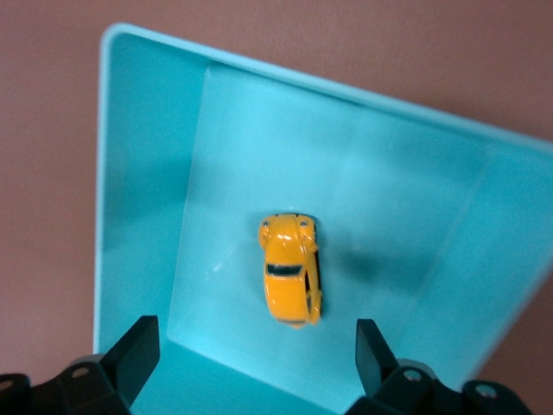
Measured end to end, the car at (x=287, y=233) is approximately 10 cm.
